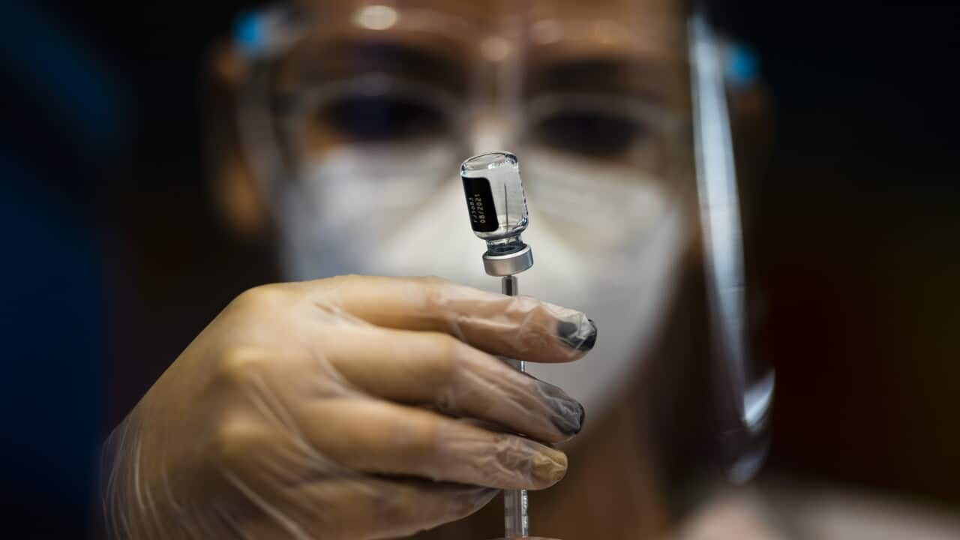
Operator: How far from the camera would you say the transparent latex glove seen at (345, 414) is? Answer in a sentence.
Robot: The transparent latex glove seen at (345, 414) lies at roughly 25.7 cm from the camera.
